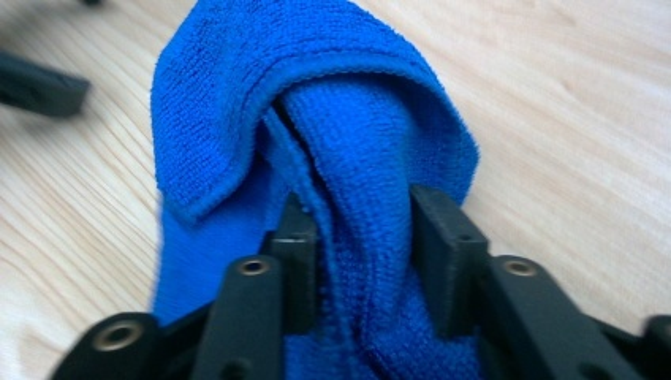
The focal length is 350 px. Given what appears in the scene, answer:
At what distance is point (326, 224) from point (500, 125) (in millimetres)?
113

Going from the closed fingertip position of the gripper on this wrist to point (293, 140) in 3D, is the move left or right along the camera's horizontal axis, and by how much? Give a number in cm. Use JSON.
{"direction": "left", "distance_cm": 1.9}

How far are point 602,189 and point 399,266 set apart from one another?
0.359ft

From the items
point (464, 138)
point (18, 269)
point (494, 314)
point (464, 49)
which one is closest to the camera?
point (494, 314)

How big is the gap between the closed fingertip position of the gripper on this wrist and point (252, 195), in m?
0.037

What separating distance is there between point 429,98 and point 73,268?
140 mm

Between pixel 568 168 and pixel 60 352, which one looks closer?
pixel 60 352

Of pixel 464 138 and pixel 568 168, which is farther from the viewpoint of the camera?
pixel 568 168

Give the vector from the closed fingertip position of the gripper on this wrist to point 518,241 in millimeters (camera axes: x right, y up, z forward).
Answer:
(60, -13, 16)

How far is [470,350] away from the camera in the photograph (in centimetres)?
7.6

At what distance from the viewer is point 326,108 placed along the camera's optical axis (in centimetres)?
8.2

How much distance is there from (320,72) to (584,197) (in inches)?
4.77

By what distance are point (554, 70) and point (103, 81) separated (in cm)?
23.4

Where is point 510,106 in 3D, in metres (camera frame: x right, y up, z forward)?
(0.083, 0.039, 0.162)

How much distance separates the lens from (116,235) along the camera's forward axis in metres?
0.135

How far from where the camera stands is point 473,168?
110 millimetres

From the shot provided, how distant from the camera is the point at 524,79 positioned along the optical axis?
0.559 ft

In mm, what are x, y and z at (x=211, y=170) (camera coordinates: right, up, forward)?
(-40, 6, 110)

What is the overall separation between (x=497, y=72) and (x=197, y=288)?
16.9cm

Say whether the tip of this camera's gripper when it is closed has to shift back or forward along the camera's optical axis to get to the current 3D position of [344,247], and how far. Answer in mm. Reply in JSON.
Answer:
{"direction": "back", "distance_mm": 28}

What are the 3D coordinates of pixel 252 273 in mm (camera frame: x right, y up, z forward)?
(-16, -16, 66)

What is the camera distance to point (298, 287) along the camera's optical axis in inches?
2.94

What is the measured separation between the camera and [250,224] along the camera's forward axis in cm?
11.3

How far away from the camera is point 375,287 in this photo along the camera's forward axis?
81 mm

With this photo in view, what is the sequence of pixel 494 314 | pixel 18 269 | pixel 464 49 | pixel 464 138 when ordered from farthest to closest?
pixel 464 49 → pixel 18 269 → pixel 464 138 → pixel 494 314

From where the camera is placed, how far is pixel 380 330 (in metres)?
0.082

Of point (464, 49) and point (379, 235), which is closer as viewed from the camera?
point (379, 235)
